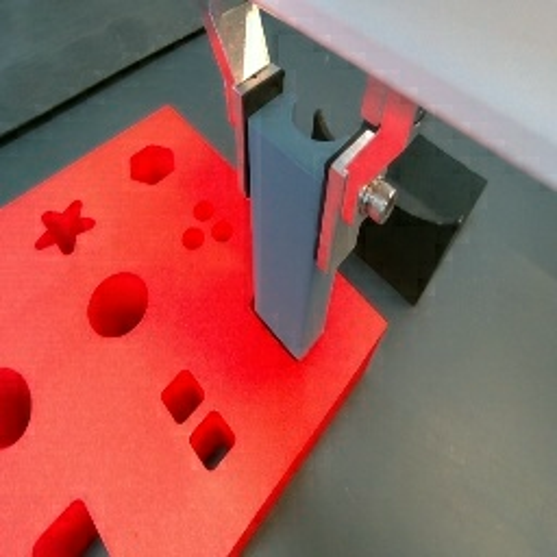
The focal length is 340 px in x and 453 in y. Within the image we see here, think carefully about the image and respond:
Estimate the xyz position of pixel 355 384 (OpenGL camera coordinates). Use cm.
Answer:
(5.7, -5.3, -23.1)

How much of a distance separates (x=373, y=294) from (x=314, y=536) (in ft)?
0.464

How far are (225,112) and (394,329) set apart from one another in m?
0.245

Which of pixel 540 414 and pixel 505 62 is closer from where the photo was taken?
pixel 505 62

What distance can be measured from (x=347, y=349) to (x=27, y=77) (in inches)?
14.46

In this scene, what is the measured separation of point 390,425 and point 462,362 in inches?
2.82

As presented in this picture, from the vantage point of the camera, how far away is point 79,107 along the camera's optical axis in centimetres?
36.2

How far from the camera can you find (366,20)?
0.243ft

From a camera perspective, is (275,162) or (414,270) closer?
(275,162)

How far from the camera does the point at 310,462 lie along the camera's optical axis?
216 mm

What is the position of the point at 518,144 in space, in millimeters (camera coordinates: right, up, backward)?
(47, 19, -64)

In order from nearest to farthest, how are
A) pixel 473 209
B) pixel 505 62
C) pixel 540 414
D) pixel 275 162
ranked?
1. pixel 505 62
2. pixel 275 162
3. pixel 540 414
4. pixel 473 209

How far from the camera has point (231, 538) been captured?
0.504 ft

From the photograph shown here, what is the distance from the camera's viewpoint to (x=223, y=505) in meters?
0.160

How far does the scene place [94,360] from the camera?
0.188m

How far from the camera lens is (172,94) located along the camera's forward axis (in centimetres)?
37.8

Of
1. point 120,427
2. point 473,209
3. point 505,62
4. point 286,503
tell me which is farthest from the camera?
point 473,209

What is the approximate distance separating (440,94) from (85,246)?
219 mm

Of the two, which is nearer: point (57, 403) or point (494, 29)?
point (494, 29)

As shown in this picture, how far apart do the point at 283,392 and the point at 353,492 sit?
0.073 metres

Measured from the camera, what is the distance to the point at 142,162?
27.2cm

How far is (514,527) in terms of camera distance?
205 millimetres

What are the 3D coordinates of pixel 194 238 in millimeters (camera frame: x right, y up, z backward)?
(-53, 22, -236)
